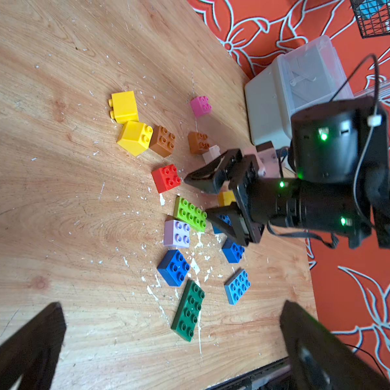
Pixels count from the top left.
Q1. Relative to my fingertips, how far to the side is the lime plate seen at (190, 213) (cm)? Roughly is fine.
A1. 3 centimetres right.

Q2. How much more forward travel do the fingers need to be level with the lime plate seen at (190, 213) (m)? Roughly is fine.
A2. 0.23 metres.

